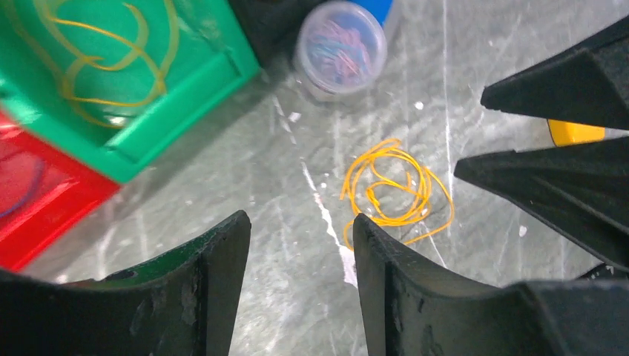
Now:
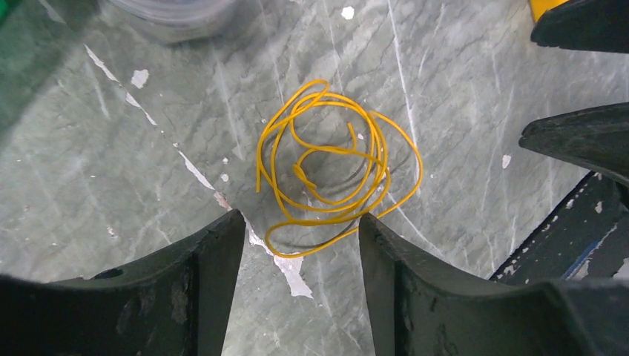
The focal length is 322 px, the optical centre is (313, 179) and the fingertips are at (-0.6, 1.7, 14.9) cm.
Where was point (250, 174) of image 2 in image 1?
[339, 187]
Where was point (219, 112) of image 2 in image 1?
[331, 145]
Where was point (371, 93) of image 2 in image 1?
[425, 156]
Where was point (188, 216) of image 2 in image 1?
[296, 203]
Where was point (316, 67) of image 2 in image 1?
[393, 132]
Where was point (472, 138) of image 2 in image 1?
[495, 205]
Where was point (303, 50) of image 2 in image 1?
[388, 121]
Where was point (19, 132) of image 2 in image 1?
[229, 130]
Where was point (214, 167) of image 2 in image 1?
[319, 177]
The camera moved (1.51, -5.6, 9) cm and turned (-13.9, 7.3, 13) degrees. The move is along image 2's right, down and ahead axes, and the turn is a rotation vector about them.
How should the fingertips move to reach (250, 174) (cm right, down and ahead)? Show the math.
Same point in image 1: (339, 187)
Lens distortion: small
Corrected for the turn = (339, 187) rotated by (13.9, -7.3, -13) degrees = (290, 107)
Shift in y = 107 - 174 = -67 px
Pixels from centre = 107 - 179 = -72 px
Depth = (focal length * move down - pixels from centre * move ahead) / shift = (322 * (-5.6) - (-72) * 9) / (-67) = (-1803.2 - (-648)) / (-67) = -1155.2 / (-67) = 17.2 cm
Right of the camera = (x - centre x) * depth / focal length = (250 - 313) * 17.2 / 322 = -3.4 cm
Down from the camera = (y - centre y) * depth / focal length = (174 - 179) * 17.2 / 322 = -0.3 cm
From the fingertips = (right, down, depth) - fingertips = (-3.4, -0.3, 17.2) - (-0.6, 1.7, 14.9) = (-2.8, -2.0, 2.3) cm
Between the fingers? no
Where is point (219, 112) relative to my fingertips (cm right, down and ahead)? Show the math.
Same point in image 1: (331, 145)
Lens distortion: small
Corrected for the turn = (331, 145) rotated by (13.9, -7.3, -13) degrees = (272, 64)
Shift in x = 272 - 219 = 53 px
Pixels from centre = 272 - 313 = -41 px
Depth = (focal length * move right - pixels from centre * move ahead) / shift = (322 * 1.51 - (-41) * 9) / 53 = (486.22 - (-369)) / 53 = 855.22 / 53 = 16.1 cm
Right of the camera = (x - centre x) * depth / focal length = (219 - 313) * 16.1 / 322 = -4.7 cm
Down from the camera = (y - centre y) * depth / focal length = (112 - 179) * 16.1 / 322 = -3.4 cm
From the fingertips = (right, down, depth) - fingertips = (-4.7, -3.4, 16.1) - (-0.6, 1.7, 14.9) = (-4.1, -5.1, 1.2) cm
Between the fingers? no
